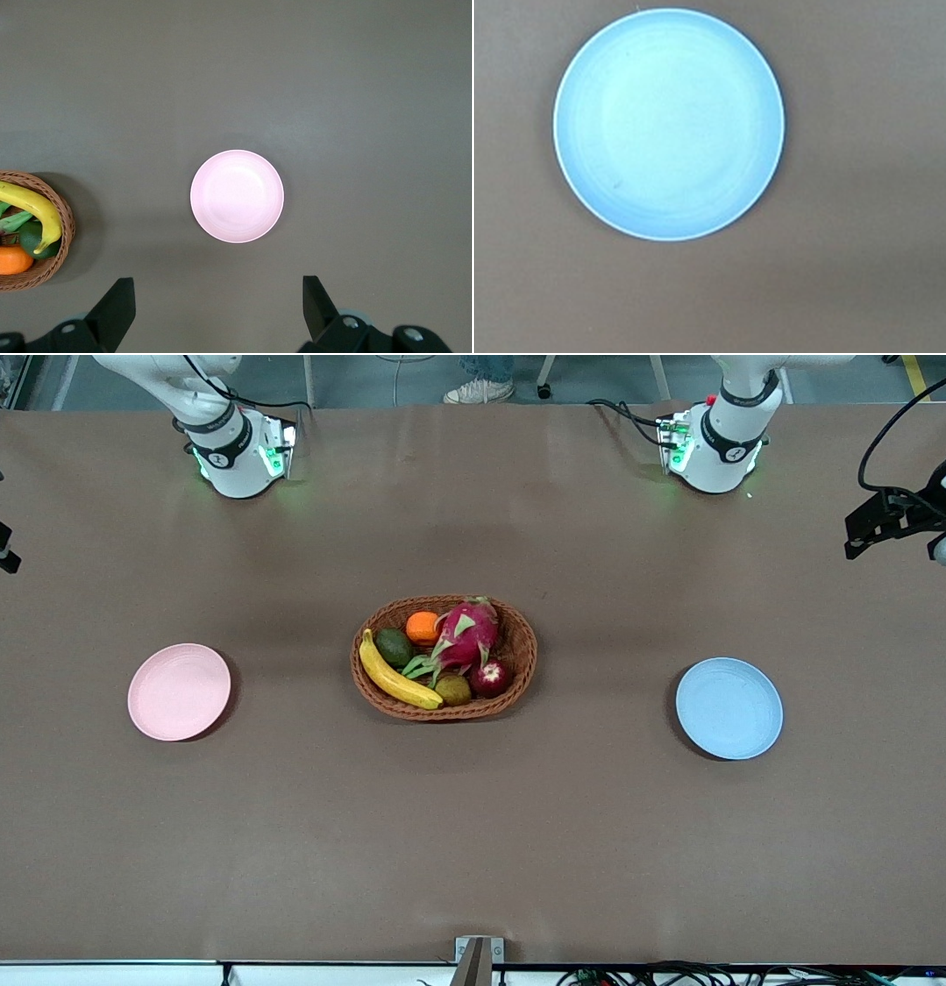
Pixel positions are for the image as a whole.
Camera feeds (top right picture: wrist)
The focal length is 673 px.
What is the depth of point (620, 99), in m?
0.597
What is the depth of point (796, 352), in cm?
64.0
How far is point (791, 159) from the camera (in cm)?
60.5
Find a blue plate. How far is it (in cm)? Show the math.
Position in the image: (670, 125)
Edges: (554, 125), (786, 125)
Size in pixels = 786 − 554 = 232 px
Physical size ≈ 20.2 cm
Depth = focal length × physical size ÷ size in pixels = 673 × 20.2 ÷ 232 = 58.6 cm
